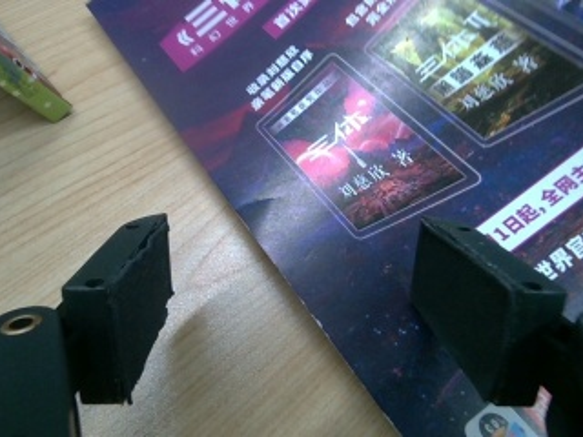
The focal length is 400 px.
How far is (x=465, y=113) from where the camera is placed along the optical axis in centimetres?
12.8

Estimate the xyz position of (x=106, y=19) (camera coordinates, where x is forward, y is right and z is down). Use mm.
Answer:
(181, -88, -95)

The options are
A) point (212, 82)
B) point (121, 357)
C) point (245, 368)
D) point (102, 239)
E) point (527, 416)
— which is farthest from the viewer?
point (212, 82)

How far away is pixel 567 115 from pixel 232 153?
0.101 metres

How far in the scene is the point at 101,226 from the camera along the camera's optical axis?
0.413ft

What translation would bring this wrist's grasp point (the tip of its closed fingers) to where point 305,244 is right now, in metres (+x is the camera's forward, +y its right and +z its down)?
(0.005, 0.005, 0.000)

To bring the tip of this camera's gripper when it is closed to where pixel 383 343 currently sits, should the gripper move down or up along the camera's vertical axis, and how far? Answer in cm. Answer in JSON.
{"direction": "down", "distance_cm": 2.2}

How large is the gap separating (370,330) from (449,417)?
25mm

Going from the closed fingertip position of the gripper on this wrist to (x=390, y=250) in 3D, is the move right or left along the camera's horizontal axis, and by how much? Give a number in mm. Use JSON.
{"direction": "right", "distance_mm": 26}

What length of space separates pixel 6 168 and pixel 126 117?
0.049 meters

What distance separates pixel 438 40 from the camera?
0.459 ft

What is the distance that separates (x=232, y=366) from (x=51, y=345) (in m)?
0.058

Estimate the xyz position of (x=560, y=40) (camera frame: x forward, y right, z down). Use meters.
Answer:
(0.130, 0.083, -0.055)

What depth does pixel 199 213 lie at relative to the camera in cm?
13.0

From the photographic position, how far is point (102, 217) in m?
0.128

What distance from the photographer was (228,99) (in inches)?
5.76

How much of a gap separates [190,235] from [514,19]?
128mm

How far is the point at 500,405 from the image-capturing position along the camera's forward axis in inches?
2.73

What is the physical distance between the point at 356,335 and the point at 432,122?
7.1 centimetres

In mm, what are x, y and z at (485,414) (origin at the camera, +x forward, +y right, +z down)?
(83, 39, 40)

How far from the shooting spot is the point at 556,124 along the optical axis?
0.121 meters

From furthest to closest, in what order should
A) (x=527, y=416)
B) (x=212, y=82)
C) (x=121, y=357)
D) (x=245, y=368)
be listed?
(x=212, y=82), (x=245, y=368), (x=527, y=416), (x=121, y=357)

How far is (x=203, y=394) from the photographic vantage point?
0.099 m

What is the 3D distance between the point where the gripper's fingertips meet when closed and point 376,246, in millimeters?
24

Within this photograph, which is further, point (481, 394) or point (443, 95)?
point (443, 95)

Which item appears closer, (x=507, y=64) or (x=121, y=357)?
(x=121, y=357)
